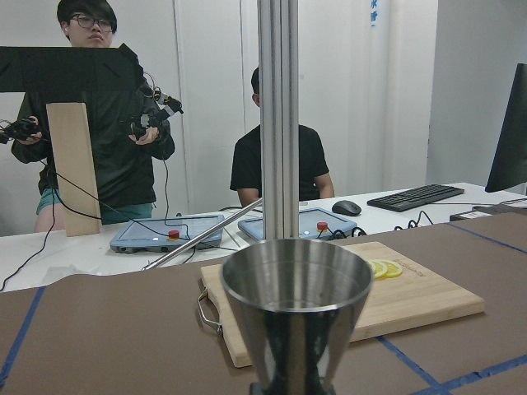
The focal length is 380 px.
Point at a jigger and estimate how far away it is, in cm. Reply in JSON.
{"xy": [297, 292], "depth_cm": 16.3}
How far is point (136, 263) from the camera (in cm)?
94.7
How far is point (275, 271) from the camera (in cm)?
16.2
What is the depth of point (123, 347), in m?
0.439
